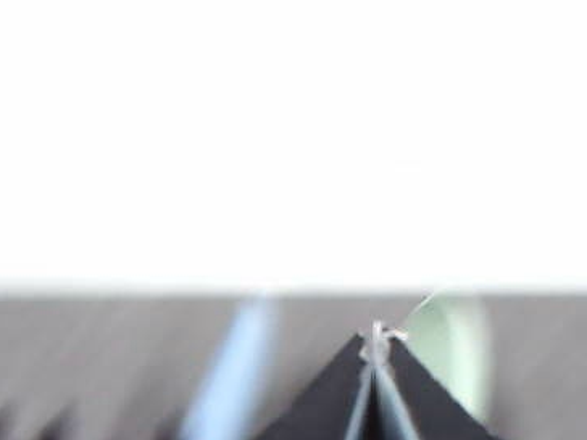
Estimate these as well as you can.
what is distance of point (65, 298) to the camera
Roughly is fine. Estimated at 870 mm.
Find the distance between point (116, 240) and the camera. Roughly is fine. It's 887 mm away.
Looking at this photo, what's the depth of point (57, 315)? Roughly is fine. I'd estimate 838 mm.
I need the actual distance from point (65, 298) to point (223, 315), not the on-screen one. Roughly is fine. ~184 mm
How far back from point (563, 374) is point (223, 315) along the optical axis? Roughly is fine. Estimated 120 mm.
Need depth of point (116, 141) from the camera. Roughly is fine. Looks like 828 mm.
